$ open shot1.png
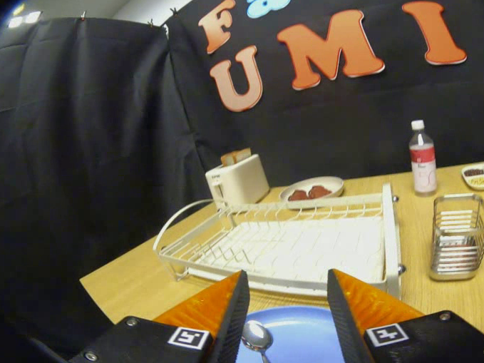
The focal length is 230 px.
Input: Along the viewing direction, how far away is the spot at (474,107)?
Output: Roughly 16.2 inches.
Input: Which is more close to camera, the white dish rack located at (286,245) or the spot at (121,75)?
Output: The white dish rack located at (286,245).
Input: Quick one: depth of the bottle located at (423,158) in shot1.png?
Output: Roughly 14.8 inches.
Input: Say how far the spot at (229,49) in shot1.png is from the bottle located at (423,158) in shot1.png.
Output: Roughly 36.3 inches.
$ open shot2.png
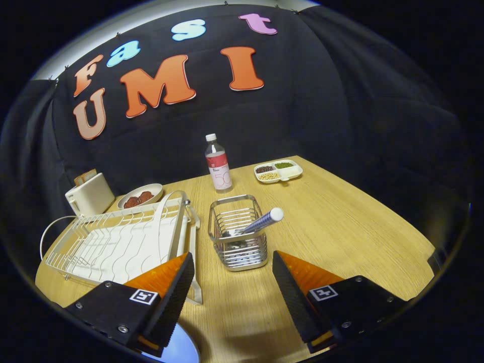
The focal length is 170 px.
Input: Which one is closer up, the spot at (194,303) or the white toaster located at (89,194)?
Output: The spot at (194,303).
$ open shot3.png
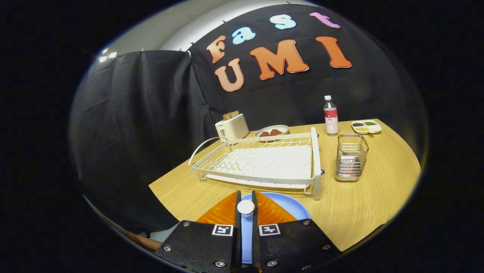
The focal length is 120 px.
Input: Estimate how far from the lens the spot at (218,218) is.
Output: Roughly 3.3 inches.
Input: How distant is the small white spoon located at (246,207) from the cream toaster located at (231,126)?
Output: Roughly 24.0 inches.
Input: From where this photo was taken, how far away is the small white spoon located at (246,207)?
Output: Roughly 3.7 inches.
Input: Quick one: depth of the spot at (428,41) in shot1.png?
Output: Roughly 16.6 inches.
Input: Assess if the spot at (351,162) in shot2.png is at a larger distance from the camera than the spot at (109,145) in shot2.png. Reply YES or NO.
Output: YES.
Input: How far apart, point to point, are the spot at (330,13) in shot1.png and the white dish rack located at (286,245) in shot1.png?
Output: Roughly 34.5 inches.
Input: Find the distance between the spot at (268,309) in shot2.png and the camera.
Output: Roughly 5.8 inches.
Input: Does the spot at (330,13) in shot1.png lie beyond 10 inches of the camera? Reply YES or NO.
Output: YES.
